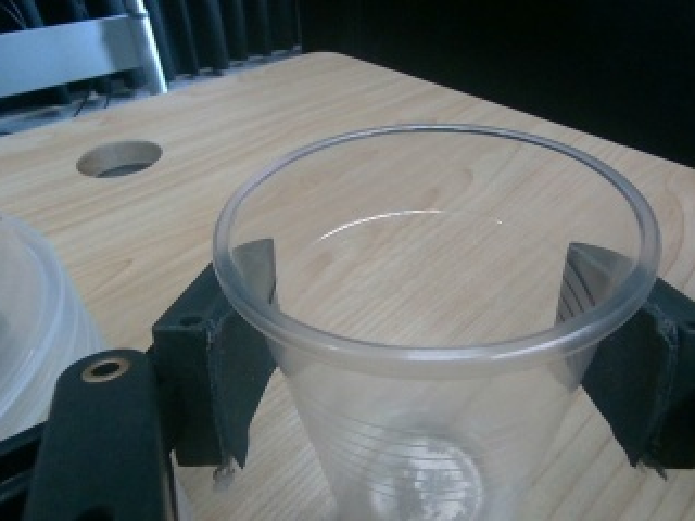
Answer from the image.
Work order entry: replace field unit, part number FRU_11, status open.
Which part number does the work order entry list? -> The work order entry lists part number FRU_11.
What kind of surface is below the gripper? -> A light wood-grain tabletop
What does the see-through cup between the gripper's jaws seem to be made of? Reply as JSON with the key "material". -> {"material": "plastic"}
At what distance from the camera does the surface at x=7, y=31 appear, in m? A rough figure will do. Just the number. -> 1.63
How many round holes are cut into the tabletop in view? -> One hole
